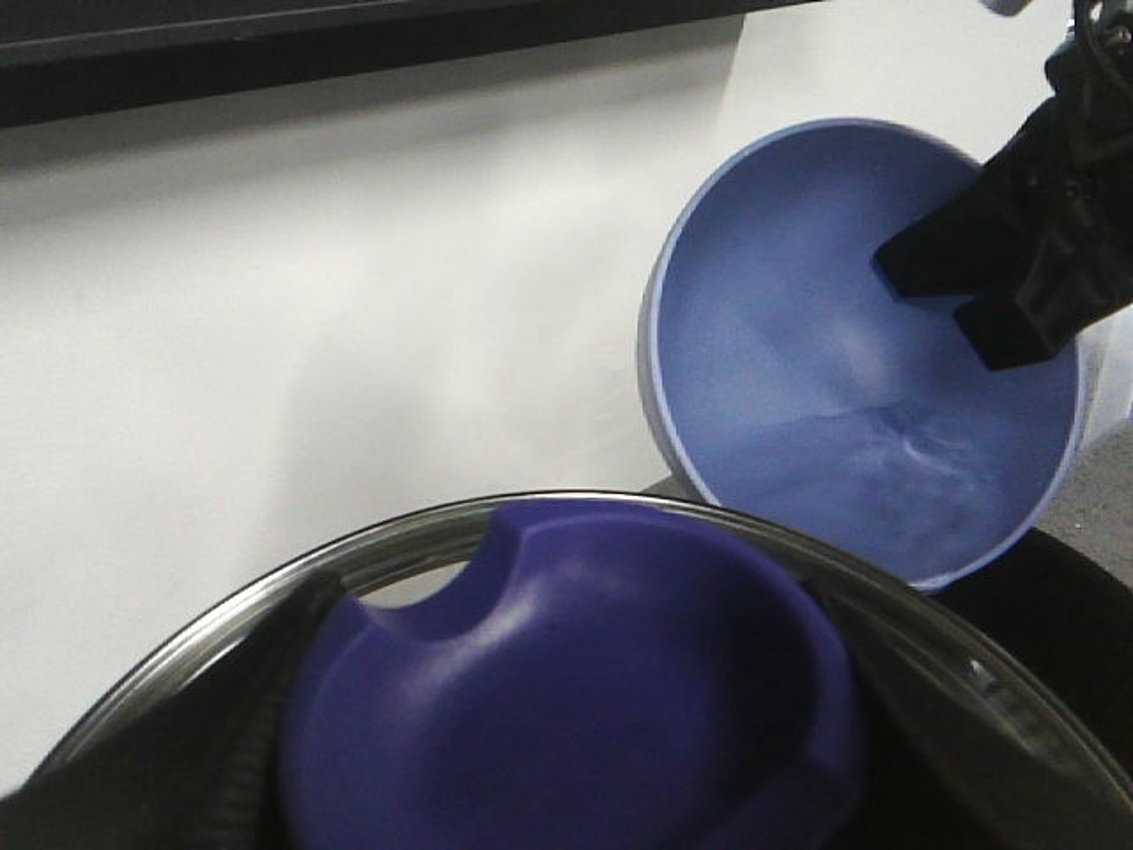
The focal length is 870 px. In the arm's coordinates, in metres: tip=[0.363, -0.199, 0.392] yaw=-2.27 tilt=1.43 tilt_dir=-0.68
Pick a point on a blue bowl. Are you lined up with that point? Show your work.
Blue bowl: pixel (824, 406)
Going straight down, the gripper lands at: (564, 637)
Offset right in the picture ≈ 0.095 m
Offset up in the picture ≈ 0.208 m
Picture right, in the arm's axes = (cos(yaw), sin(yaw)) = (cos(-2.27), sin(-2.27)) = (-0.644, -0.765)
Picture up, in the arm's axes = (-sin(yaw), cos(yaw)) = (0.765, -0.644)
Move = offset right × picture right + offset up × picture up = 0.095 × (-0.644, -0.765) + 0.208 × (0.765, -0.644) = (0.098, -0.207) m
Target = tip + move = (0.363, -0.199) + (0.098, -0.207) = (0.461, -0.406) m
Distance to move = √(0.098² + (-0.207)²) = 0.229 m
Lined up (within 0.02 m)? 0.229 ≥ 0.02, so no
